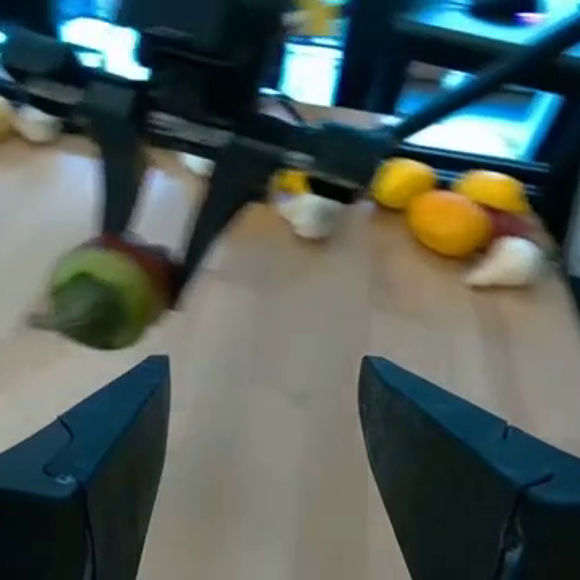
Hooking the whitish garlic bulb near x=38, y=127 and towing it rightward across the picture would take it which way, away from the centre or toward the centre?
Toward the centre.
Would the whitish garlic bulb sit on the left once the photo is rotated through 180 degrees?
No.
